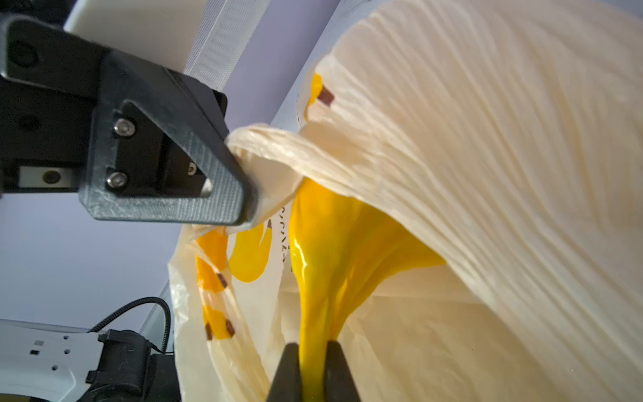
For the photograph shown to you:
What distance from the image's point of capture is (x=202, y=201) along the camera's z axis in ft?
0.31

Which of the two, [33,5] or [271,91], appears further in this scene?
[271,91]

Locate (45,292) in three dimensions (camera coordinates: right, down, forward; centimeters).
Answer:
(-61.8, 19.1, 57.0)

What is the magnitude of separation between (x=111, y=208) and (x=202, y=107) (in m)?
0.06

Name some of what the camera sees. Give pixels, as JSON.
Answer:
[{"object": "yellow banana", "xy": [326, 240]}]

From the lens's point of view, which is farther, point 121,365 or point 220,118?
point 121,365

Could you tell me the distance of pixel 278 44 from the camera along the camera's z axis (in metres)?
0.58

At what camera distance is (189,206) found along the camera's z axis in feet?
0.32

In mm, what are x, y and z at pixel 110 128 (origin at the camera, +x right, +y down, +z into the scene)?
(-86, -27, 105)

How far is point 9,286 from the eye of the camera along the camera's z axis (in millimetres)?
533

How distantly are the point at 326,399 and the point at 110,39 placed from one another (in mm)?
152

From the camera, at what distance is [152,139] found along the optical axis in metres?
0.11

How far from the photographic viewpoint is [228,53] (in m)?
0.42

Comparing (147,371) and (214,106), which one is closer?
(214,106)

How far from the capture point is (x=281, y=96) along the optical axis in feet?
2.03

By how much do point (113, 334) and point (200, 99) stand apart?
0.39 meters

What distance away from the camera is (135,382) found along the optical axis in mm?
338

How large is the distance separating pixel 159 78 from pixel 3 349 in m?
0.37
